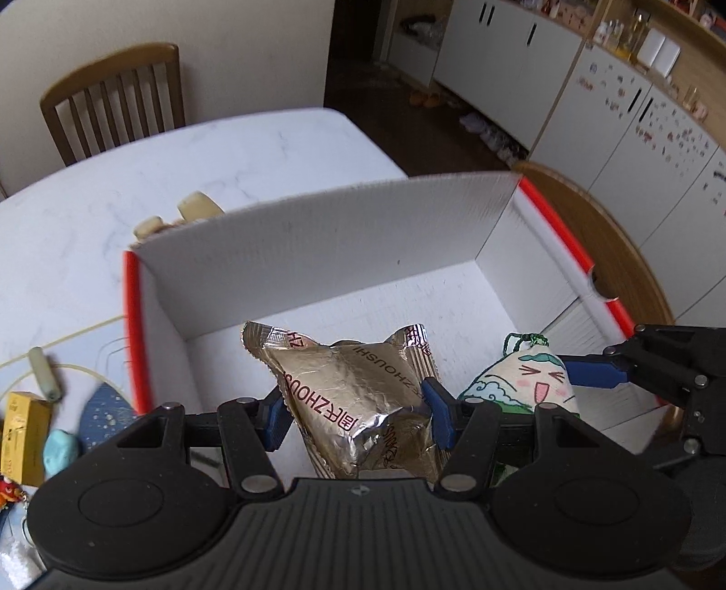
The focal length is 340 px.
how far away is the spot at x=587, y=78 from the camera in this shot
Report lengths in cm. 109.7 cm
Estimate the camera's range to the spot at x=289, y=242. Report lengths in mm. 204 mm
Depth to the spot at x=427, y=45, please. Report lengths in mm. 1929 mm
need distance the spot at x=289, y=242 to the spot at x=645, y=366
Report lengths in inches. 8.5 in
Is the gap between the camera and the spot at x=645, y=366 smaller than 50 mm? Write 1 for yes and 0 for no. 0
